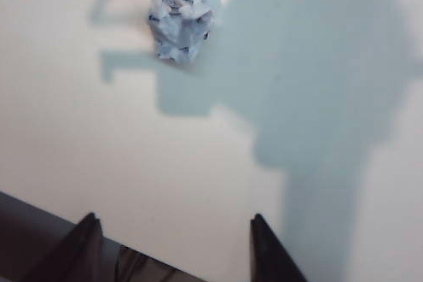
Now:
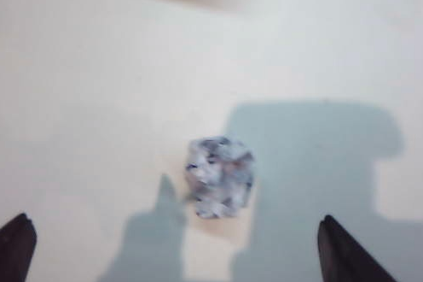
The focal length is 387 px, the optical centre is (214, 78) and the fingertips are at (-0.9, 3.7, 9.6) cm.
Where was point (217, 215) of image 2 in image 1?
[174, 59]
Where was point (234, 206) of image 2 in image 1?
[190, 54]
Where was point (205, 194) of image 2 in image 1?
[166, 40]
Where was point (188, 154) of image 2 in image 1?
[152, 5]
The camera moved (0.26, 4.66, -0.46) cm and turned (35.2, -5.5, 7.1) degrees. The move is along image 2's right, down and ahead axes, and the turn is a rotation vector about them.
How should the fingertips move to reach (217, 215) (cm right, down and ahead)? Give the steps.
Match in image 1: (174, 59)
Lens distortion: small
Without the rotation = (174, 59) rotated by (-35.2, 5.5, -7.1) degrees = (223, 326)
Parallax in y = 326 − 215 = 111 px
Pixels from centre = 326 − 78 = 248 px
Depth = (focal length × move down − pixels from centre × move ahead) ÷ parallax = (387 × 4.66 − 248 × (-0.46)) ÷ 111 = (1803.42 − (-114.08)) ÷ 111 = 1917.5 ÷ 111 = 17.3 cm
Right of the camera = (x − centre x) × depth ÷ focal length = (217 − 214) × 17.3 ÷ 387 = 0.1 cm
Down from the camera = (y − centre y) × depth ÷ focal length = (215 − 78) × 17.3 ÷ 387 = 6.1 cm
From the fingertips = (right, down, depth) − fingertips = (0.1, 6.1, 17.3) − (-0.9, 3.7, 9.6) = (1.0, 2.4, 7.7) cm
Would closing now pinch that exact spot? no
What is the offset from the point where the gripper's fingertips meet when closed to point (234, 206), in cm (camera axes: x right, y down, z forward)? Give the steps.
Match in image 1: (190, 54)
Lens distortion: small
Without the rotation = (190, 54) rotated by (-35.2, 5.5, -7.1) degrees = (241, 317)
Parallax in y = 317 − 206 = 111 px
Pixels from centre = 317 − 78 = 239 px
Depth = (focal length × move down − pixels from centre × move ahead) ÷ parallax = (387 × 4.66 − 239 × (-0.46)) ÷ 111 = (1803.42 − (-109.94)) ÷ 111 = 1913.36 ÷ 111 = 17.2 cm
Right of the camera = (x − centre x) × depth ÷ focal length = (234 − 214) × 17.2 ÷ 387 = 0.9 cm
Down from the camera = (y − centre y) × depth ÷ focal length = (206 − 78) × 17.2 ÷ 387 = 5.7 cm
From the fingertips = (right, down, depth) − fingertips = (0.9, 5.7, 17.2) − (-0.9, 3.7, 9.6) = (1.8, 2.0, 7.6) cm
Would closing now pinch that exact spot? no
